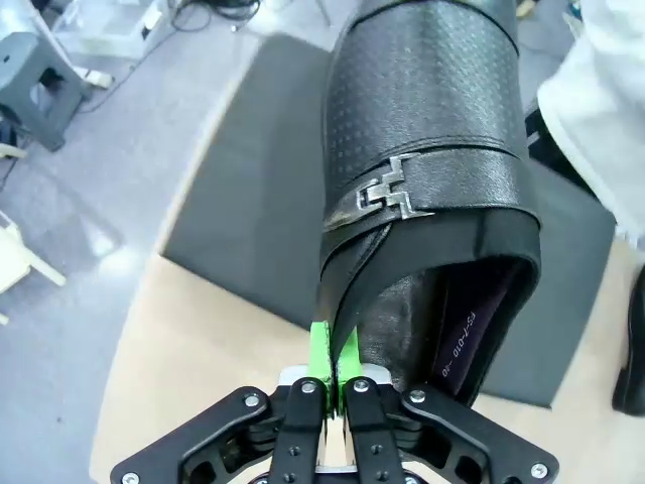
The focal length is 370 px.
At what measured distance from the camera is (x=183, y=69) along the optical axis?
138.8 cm

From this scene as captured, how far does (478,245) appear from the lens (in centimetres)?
9.3

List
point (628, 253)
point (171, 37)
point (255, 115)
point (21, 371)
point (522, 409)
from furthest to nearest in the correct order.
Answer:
1. point (171, 37)
2. point (21, 371)
3. point (628, 253)
4. point (522, 409)
5. point (255, 115)

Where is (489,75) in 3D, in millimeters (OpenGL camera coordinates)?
(56, 57, -104)

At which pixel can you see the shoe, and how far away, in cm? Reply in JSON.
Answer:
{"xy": [422, 131], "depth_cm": 10.2}

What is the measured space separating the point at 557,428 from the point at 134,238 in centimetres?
136.9

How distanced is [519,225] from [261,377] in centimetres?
34.9

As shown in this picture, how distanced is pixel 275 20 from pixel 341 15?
0.321m

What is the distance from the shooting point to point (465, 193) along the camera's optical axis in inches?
3.71

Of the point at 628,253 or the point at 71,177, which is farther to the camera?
the point at 71,177

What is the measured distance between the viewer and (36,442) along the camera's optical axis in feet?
3.350

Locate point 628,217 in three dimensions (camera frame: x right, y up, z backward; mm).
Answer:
(521, 47, -459)

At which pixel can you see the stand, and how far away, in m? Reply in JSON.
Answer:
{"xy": [252, 193], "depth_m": 0.332}

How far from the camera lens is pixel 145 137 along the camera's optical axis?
1.315 metres

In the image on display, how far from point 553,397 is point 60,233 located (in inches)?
63.01

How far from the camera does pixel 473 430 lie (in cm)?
8.3

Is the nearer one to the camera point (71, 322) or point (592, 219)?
point (592, 219)

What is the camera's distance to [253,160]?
0.330 meters

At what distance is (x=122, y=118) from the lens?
131.9 centimetres
